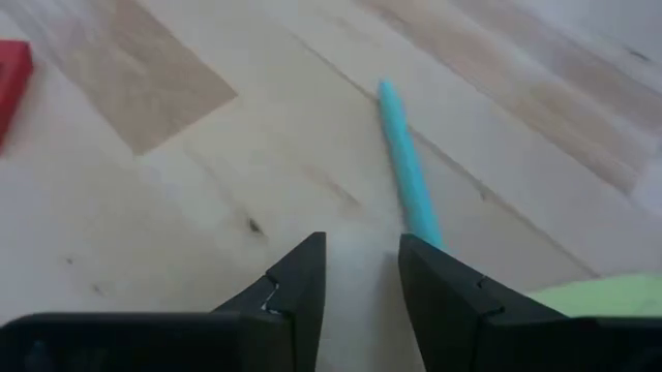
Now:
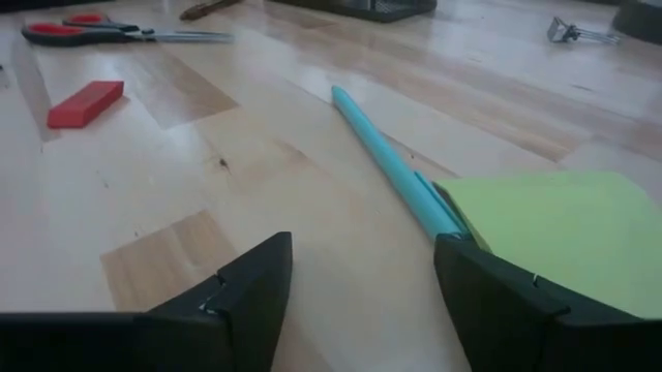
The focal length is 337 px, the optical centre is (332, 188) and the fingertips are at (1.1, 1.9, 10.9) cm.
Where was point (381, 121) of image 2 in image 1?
[434, 128]
